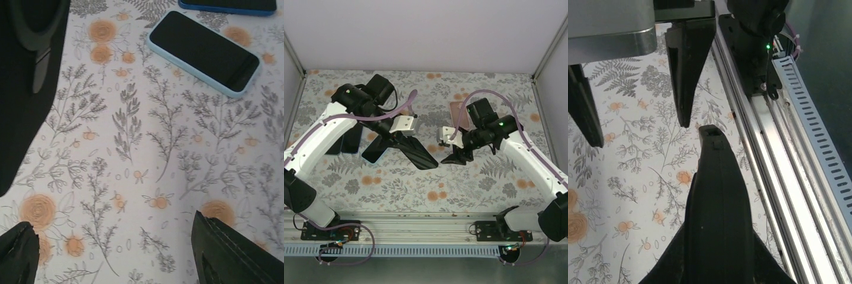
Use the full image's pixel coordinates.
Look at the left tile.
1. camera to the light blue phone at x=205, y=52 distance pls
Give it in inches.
13.5 inches
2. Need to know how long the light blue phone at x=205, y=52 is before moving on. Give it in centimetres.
15.0 centimetres
